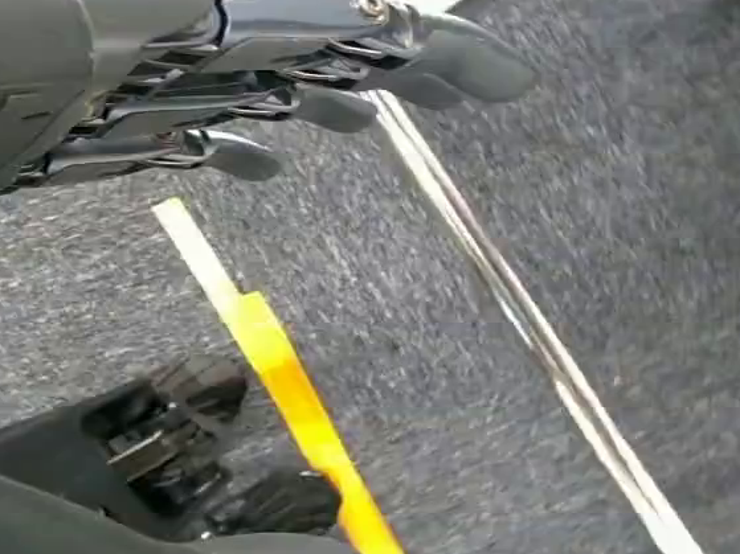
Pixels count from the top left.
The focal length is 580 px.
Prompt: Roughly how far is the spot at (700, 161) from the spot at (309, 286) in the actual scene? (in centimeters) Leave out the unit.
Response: 39.0

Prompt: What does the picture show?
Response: Dark mechanical fingers reach in from the left over a speckled grey surface, with a long yellow and orange object near the lower ones and a pale, shiny strip running diagonally on the right.

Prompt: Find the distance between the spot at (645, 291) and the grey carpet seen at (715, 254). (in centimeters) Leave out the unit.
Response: 7.7

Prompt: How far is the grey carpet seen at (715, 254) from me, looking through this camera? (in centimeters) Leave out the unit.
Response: 55.2

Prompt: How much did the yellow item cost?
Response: Can't tell from a photo

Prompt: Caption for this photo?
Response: Robot hands above a grey surface

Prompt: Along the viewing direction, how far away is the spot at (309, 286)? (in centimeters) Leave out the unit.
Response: 52.9

